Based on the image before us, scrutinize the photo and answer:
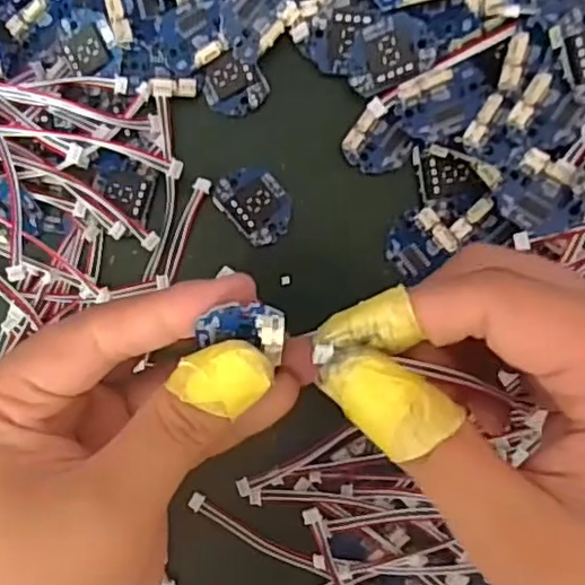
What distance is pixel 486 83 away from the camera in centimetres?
25.0

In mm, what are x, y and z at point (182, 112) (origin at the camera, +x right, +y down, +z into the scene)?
(-43, -68, 259)

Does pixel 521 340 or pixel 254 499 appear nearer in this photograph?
pixel 521 340

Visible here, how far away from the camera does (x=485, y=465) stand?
0.518ft

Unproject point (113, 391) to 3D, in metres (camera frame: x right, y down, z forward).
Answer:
(-0.053, 0.029, 0.192)

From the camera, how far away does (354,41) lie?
0.825 ft

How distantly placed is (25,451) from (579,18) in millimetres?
210

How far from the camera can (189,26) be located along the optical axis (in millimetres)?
249

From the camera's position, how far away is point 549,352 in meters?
0.154

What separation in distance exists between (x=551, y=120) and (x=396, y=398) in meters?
0.126

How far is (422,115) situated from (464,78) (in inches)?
0.69

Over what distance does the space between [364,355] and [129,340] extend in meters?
0.057

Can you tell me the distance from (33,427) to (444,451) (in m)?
0.099

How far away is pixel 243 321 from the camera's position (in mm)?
166

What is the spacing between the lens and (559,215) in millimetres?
243

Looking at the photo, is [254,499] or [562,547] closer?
[562,547]

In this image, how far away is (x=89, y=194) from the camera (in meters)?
0.250

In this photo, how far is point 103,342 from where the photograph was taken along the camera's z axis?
0.539 feet

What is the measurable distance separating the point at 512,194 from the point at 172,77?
0.411 ft

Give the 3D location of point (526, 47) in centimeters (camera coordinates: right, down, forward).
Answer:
(7.2, -7.8, 24.1)
